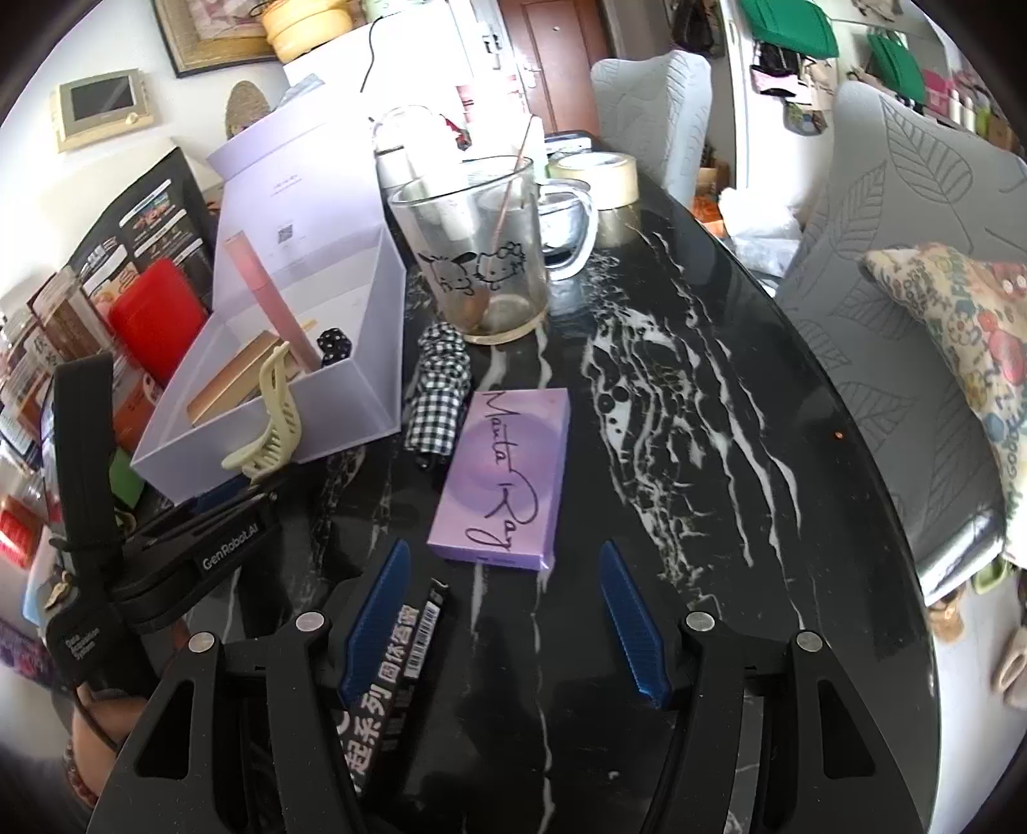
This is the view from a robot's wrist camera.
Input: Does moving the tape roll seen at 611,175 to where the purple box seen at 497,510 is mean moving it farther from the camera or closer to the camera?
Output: closer
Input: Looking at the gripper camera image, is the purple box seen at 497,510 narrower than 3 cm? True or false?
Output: False.
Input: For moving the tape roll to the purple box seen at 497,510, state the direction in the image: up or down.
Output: down
